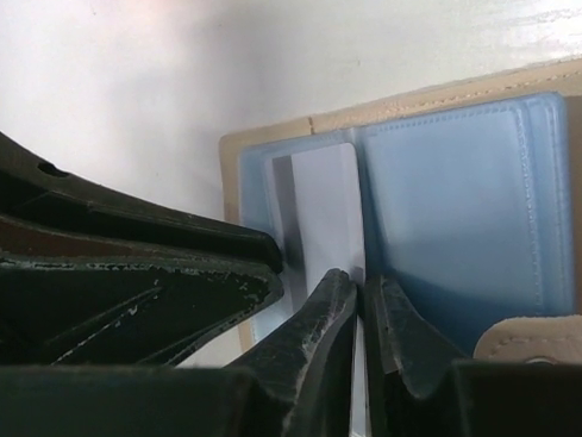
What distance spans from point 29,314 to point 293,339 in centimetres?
10.0

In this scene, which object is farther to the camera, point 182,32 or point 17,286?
point 182,32

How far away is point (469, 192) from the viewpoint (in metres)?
0.116

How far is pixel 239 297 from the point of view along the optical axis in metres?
0.173

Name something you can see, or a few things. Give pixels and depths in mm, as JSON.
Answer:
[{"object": "pale credit card", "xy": [327, 207], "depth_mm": 162}]

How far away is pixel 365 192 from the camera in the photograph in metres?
0.148

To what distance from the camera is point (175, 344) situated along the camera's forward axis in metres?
0.175

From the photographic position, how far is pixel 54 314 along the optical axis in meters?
0.160

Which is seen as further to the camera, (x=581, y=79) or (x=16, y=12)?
(x=16, y=12)

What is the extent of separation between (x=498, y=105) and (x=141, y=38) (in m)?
0.207

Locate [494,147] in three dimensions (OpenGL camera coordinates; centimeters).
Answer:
(4.5, 1.6, -10.9)

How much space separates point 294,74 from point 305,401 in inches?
5.21

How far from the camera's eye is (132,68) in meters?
0.283

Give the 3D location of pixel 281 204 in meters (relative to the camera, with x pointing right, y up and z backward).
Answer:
(-0.002, 0.005, -0.185)

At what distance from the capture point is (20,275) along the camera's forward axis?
152 millimetres

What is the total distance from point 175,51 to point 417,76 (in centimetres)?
14.1

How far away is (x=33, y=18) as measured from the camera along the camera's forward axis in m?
0.412

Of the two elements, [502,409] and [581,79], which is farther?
[581,79]
